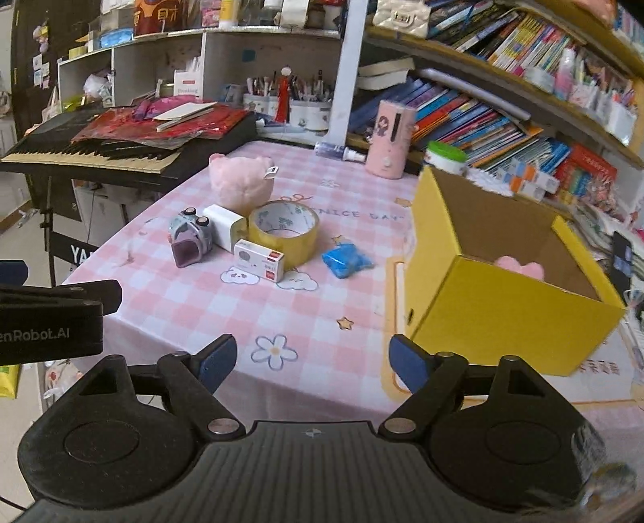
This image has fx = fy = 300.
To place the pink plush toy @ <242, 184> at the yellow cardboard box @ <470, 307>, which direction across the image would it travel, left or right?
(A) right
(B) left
A
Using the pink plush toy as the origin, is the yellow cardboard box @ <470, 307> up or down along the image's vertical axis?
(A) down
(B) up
A
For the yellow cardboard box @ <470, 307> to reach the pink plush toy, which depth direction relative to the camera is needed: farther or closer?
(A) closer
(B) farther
B
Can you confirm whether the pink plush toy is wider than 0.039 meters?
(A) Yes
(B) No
A
